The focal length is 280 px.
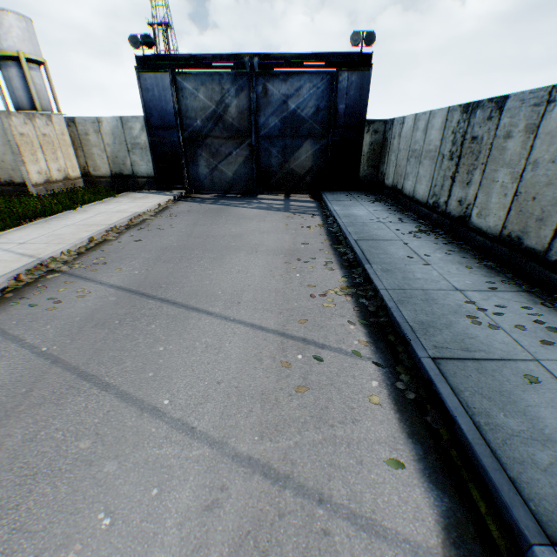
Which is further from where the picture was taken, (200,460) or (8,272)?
(8,272)

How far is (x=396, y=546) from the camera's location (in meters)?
2.10

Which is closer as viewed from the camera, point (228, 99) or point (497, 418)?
point (497, 418)

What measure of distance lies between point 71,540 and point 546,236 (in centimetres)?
769

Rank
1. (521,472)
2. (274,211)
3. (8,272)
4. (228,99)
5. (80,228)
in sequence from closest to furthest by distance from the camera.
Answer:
1. (521,472)
2. (8,272)
3. (80,228)
4. (274,211)
5. (228,99)

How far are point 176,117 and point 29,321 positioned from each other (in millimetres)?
12887

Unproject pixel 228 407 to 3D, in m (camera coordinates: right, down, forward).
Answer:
(-0.57, 1.48, 3.20)

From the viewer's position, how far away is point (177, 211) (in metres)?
11.9

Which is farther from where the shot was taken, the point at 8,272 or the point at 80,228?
the point at 80,228

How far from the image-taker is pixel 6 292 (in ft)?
18.4

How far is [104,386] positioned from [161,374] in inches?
26.4

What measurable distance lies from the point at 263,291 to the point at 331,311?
1.46m

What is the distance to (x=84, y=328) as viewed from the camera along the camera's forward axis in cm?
454

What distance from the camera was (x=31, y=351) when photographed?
406 centimetres

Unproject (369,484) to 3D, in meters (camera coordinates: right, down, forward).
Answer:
(0.81, 1.84, 2.49)

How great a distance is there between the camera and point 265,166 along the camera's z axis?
49.3ft

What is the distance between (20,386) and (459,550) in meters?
4.82

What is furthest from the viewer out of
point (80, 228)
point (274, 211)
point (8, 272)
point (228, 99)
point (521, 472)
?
point (228, 99)

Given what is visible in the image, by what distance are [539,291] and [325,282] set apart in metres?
3.88

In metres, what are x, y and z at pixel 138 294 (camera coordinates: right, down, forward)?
(-2.78, 0.32, 5.54)

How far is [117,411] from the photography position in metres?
3.16

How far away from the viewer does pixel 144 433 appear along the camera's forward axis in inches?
115

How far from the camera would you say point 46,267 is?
261 inches
